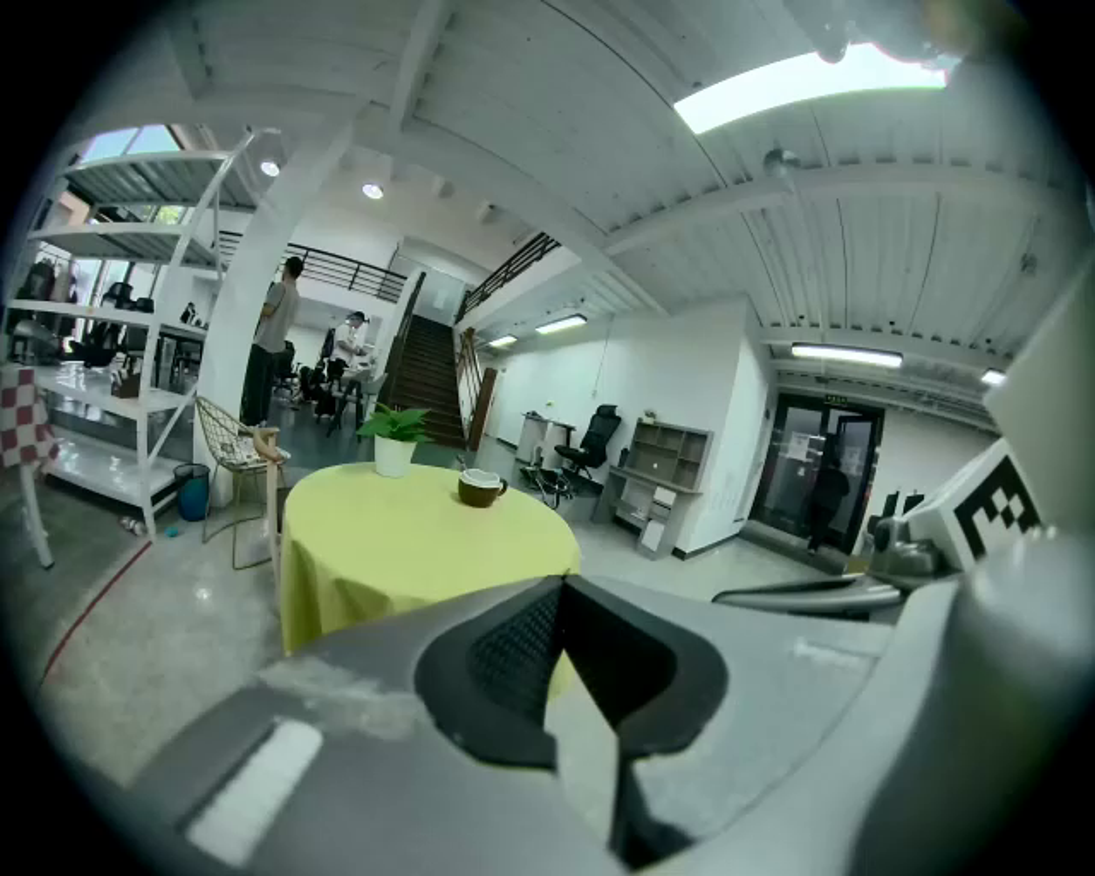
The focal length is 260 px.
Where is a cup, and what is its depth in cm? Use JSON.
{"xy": [481, 488], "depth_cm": 56.1}
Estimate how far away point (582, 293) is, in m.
3.057
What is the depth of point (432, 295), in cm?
514.9
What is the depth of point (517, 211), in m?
1.657
